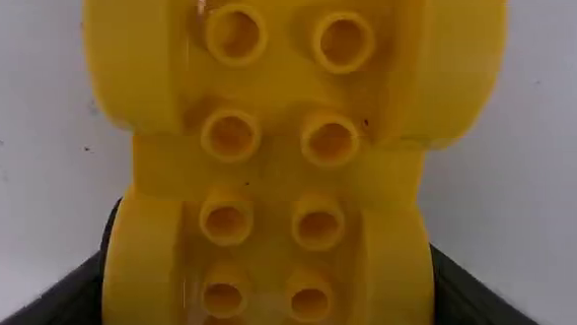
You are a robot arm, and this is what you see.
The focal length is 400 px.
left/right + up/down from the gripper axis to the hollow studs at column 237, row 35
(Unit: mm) 4 mm to the left; 55 mm up
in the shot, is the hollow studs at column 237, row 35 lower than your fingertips no
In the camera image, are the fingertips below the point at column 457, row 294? no
